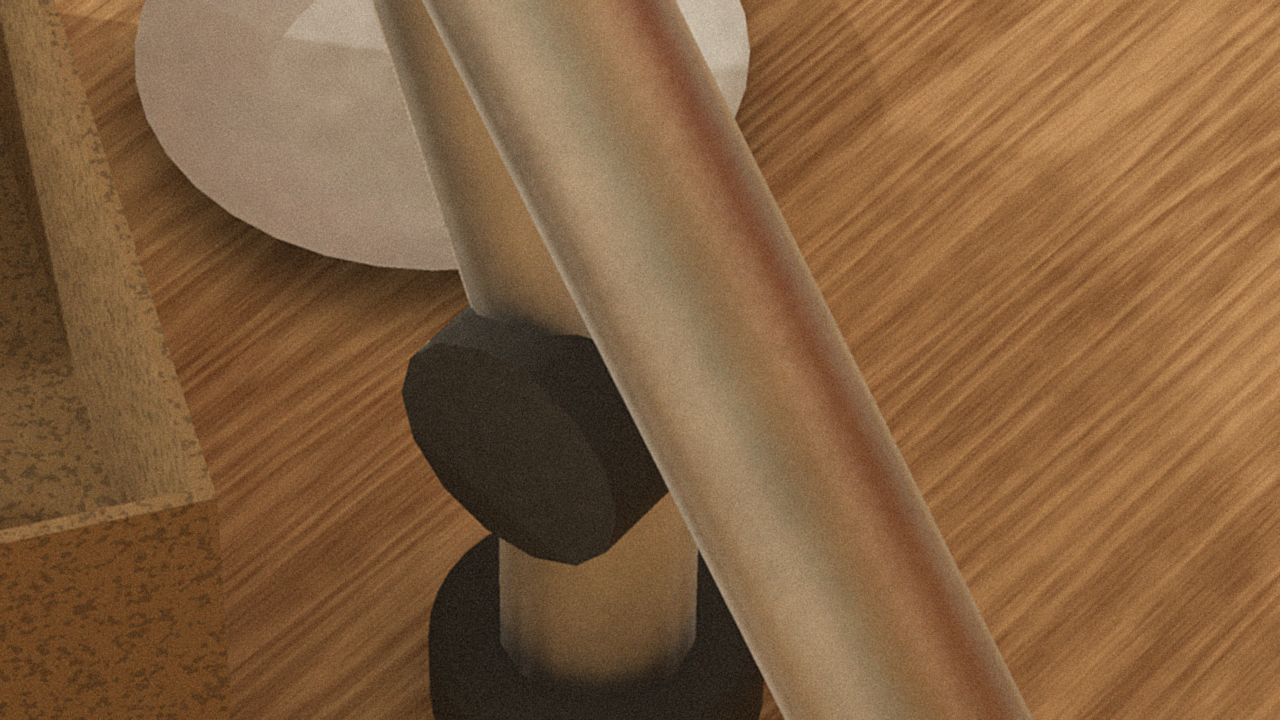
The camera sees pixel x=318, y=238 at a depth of 1.88 metres.
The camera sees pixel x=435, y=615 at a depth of 1.75 metres.
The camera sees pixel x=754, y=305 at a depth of 1.52 metres.
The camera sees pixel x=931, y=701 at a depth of 1.53 metres.
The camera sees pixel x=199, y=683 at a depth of 1.66 metres.
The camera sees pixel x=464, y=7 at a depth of 1.51 metres.
